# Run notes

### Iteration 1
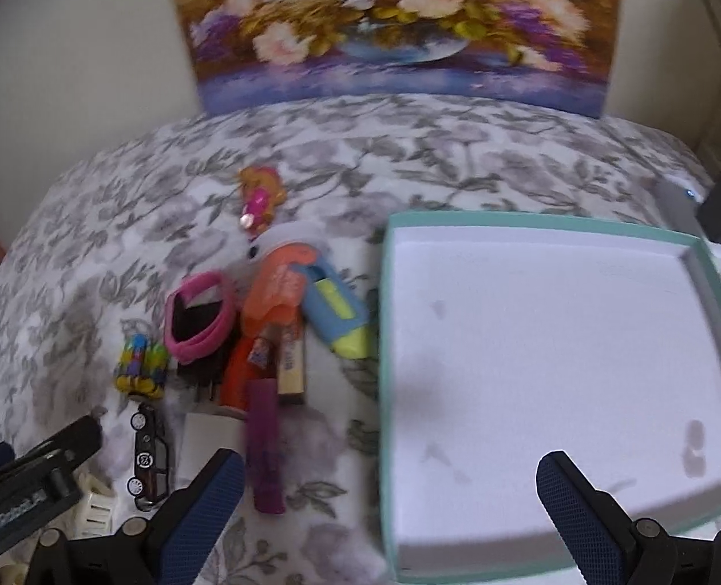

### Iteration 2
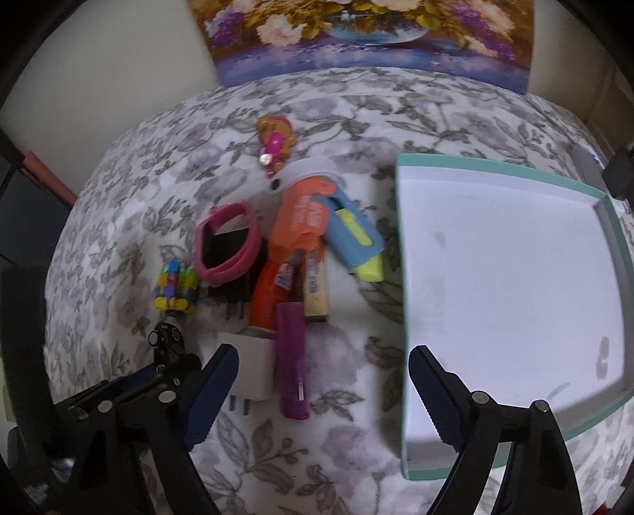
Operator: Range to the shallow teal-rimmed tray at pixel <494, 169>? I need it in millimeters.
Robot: around 161 millimetres
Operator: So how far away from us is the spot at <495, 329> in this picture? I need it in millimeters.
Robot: around 142 millimetres
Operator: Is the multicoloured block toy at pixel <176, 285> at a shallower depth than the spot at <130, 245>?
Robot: yes
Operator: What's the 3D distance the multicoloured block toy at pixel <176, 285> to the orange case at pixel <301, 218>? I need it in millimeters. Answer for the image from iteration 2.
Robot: around 117 millimetres
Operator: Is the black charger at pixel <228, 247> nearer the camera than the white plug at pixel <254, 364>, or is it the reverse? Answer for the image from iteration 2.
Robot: the white plug
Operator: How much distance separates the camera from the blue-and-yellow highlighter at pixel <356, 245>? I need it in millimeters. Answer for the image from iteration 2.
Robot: around 161 millimetres
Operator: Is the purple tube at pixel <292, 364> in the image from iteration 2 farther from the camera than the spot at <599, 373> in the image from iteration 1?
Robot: no
